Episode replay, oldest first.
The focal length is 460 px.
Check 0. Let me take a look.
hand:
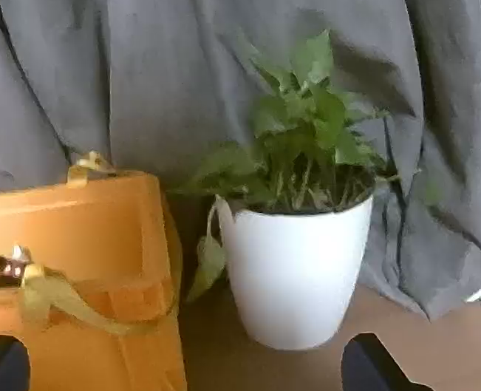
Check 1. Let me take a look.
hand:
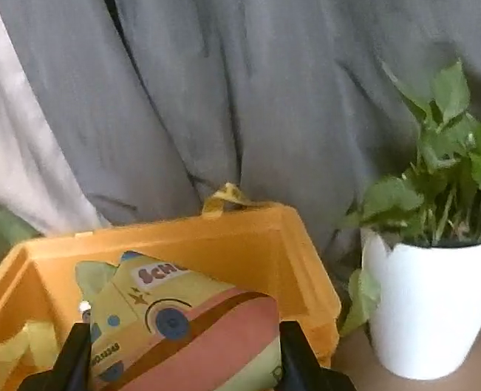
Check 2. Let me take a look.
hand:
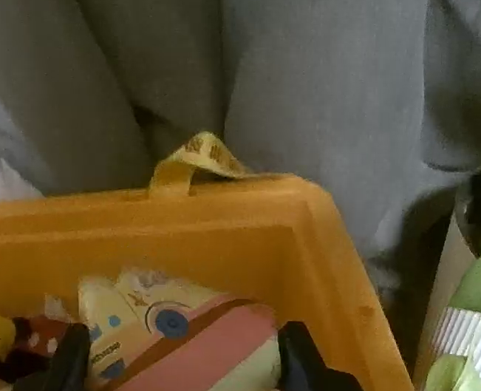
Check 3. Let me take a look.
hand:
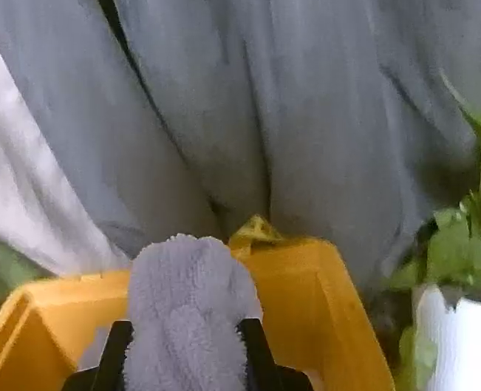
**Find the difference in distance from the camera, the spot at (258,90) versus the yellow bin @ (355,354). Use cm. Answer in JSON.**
{"result_cm": 11.9}

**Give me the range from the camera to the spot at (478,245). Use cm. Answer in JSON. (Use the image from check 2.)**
{"result_cm": 17.9}

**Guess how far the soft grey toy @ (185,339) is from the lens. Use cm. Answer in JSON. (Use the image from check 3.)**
{"result_cm": 10.0}

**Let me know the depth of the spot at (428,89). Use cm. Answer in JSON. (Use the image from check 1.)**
{"result_cm": 41.2}

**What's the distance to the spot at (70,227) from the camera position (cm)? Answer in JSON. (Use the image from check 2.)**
{"result_cm": 23.0}

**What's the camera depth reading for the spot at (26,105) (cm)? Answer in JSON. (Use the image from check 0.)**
{"result_cm": 42.4}

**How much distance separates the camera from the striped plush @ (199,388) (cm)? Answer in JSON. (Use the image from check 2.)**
{"result_cm": 9.6}

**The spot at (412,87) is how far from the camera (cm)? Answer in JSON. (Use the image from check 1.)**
{"result_cm": 42.9}

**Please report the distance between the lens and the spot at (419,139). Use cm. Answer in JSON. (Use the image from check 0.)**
{"result_cm": 44.1}

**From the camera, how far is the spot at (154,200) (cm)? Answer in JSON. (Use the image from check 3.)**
{"result_cm": 39.8}

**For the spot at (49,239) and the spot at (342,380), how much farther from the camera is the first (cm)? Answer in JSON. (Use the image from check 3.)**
{"result_cm": 14.3}

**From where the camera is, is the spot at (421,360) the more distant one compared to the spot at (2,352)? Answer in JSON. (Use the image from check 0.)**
{"result": true}

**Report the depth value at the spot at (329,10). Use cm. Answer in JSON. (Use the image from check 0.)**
{"result_cm": 38.5}

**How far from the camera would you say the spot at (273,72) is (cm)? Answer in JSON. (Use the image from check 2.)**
{"result_cm": 21.4}

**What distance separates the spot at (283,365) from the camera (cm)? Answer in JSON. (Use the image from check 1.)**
{"result_cm": 10.6}

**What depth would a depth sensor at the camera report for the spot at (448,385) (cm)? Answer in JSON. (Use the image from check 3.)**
{"result_cm": 30.6}

